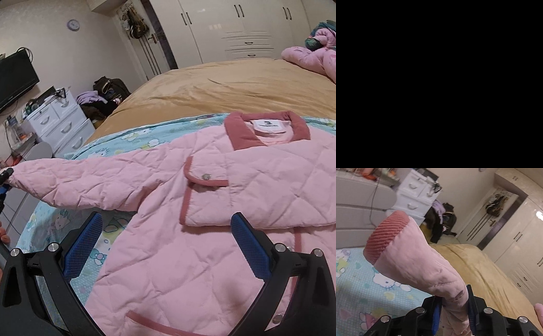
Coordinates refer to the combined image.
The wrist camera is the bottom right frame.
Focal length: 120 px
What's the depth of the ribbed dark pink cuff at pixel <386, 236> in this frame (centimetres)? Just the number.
6.4
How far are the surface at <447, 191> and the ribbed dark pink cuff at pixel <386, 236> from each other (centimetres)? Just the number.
208.5
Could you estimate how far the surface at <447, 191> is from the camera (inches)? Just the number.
73.1
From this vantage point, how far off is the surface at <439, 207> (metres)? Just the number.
1.534
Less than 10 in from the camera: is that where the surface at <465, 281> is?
no
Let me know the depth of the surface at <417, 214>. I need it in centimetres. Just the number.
131.7
